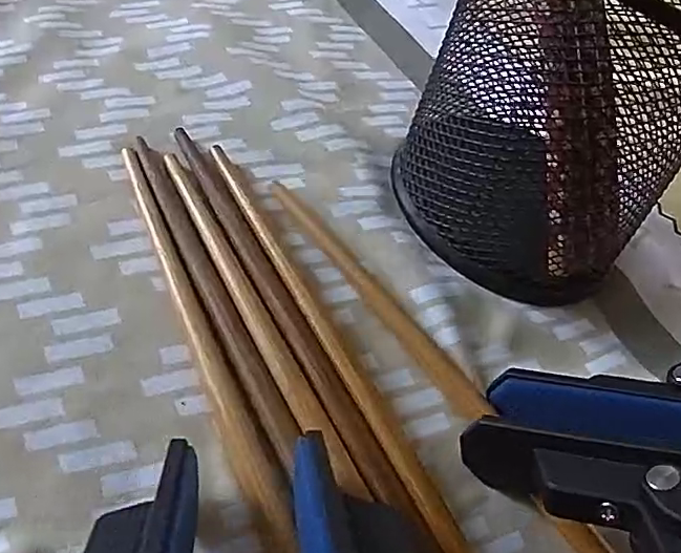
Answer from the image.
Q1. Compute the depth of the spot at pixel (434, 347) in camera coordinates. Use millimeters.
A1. 165 mm

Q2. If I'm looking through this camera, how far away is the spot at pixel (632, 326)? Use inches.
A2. 7.6 in

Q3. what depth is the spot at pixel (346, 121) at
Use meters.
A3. 0.220 m

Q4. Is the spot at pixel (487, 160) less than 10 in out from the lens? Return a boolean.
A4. True

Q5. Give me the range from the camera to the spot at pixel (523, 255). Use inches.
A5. 7.0 in

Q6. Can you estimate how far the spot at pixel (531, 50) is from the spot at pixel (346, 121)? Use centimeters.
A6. 8.8 cm

